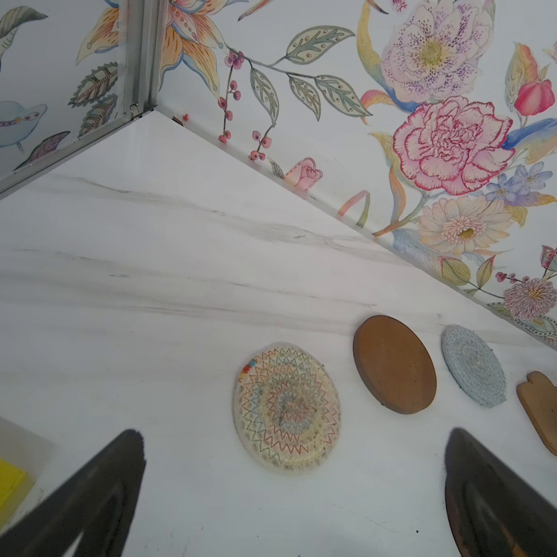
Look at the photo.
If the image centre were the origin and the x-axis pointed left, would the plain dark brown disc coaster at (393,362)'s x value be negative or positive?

Negative

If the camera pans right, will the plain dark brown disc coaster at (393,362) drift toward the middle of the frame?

Yes

